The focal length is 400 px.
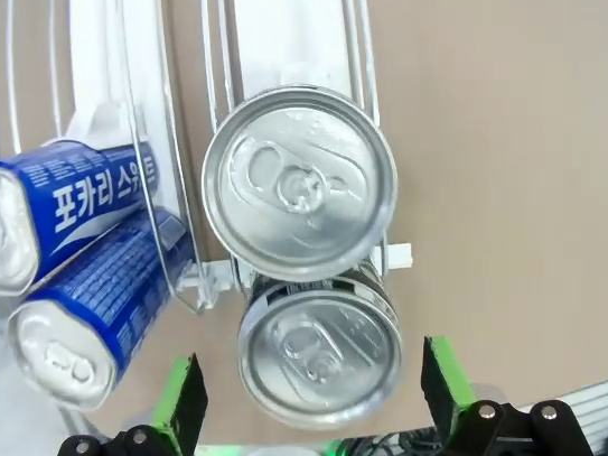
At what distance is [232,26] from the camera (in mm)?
229

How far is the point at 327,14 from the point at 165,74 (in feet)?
0.350

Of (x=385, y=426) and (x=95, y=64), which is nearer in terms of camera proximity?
(x=95, y=64)

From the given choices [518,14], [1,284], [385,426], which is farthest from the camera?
[385,426]

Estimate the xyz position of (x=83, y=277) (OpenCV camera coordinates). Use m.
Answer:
(-0.089, 0.019, 0.145)

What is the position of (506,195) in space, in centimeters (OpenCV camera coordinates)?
(14.2, -2.4, 25.9)

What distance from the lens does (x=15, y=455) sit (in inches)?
40.35

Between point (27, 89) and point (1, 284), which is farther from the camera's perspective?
point (27, 89)

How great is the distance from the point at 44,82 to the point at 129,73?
74 millimetres

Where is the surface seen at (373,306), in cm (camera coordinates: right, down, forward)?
(2.1, 2.4, 12.0)

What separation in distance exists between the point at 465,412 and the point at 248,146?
0.093 meters

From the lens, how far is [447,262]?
272 mm

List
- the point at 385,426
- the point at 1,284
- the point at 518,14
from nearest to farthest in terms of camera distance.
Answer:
the point at 1,284, the point at 518,14, the point at 385,426

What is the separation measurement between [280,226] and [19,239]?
3.73 inches

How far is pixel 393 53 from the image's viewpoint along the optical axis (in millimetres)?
236

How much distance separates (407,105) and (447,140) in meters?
0.035

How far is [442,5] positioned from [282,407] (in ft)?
0.815

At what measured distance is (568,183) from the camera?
0.841 feet

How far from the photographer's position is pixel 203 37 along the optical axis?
0.230 m

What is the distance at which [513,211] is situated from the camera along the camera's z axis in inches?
10.33

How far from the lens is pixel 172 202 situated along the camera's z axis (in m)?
0.253

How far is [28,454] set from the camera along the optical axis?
3.584 ft

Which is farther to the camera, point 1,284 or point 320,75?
point 320,75
